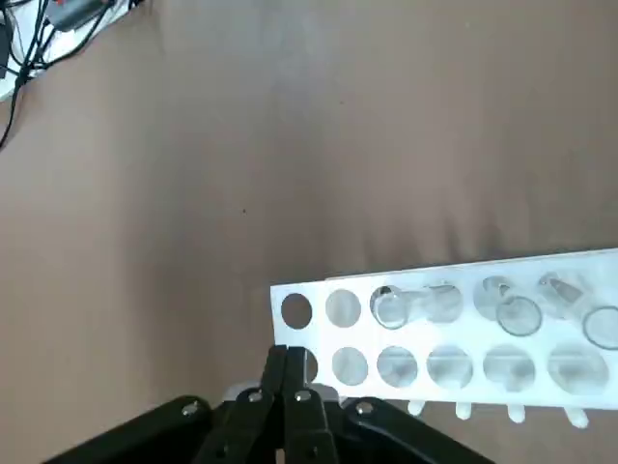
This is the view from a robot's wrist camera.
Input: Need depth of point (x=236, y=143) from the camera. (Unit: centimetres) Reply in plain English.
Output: The camera is 38.0 centimetres from point (x=236, y=143).
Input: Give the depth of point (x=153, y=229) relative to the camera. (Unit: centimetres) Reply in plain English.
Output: Depth: 42.6 centimetres.
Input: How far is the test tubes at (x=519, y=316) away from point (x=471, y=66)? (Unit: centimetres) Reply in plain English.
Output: About 20.0 centimetres.
